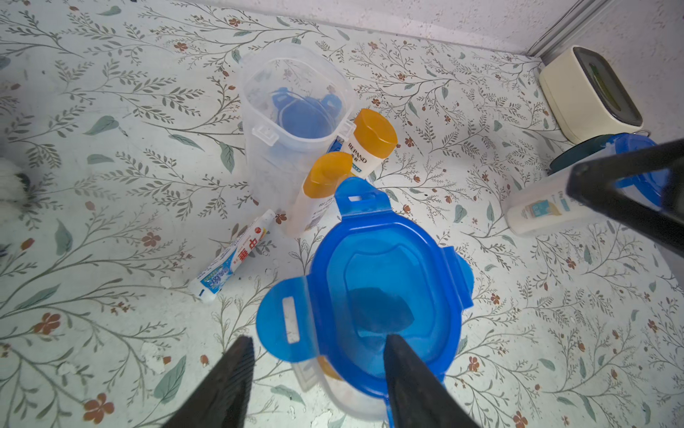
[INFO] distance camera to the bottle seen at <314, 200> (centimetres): 19.1
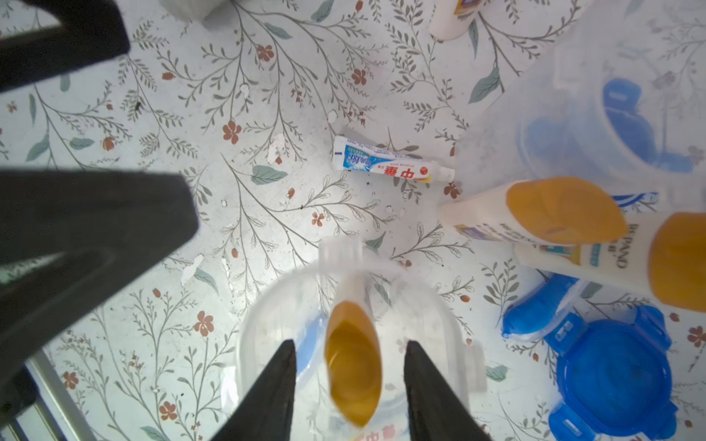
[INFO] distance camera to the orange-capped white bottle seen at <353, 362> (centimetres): 9.5
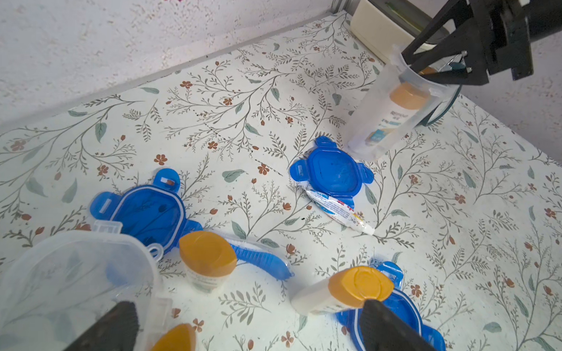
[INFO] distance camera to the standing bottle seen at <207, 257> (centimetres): 15.5
